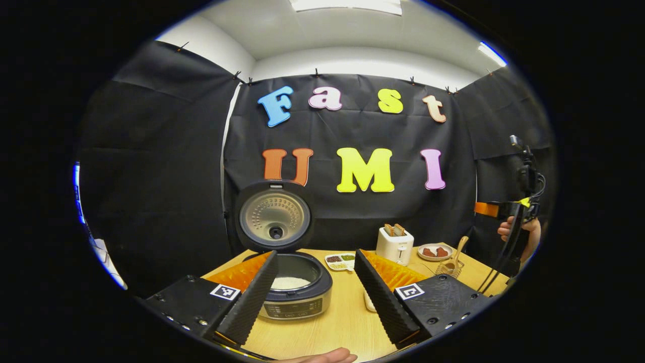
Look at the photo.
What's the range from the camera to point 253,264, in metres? 0.108 m.
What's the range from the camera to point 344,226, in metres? 0.911 m.
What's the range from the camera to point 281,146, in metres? 0.992 m.
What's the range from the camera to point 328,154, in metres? 0.976 m.
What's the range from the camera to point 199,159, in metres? 0.770 m.
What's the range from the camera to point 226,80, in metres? 0.828 m.
